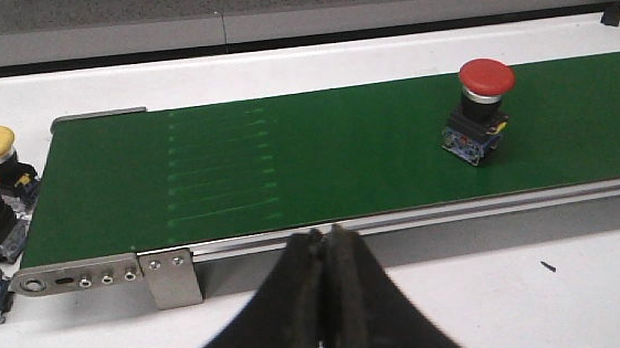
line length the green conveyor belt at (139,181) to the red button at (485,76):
27.1 centimetres
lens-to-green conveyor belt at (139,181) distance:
41.8 centimetres
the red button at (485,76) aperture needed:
3.8 centimetres
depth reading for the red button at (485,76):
39.9 centimetres
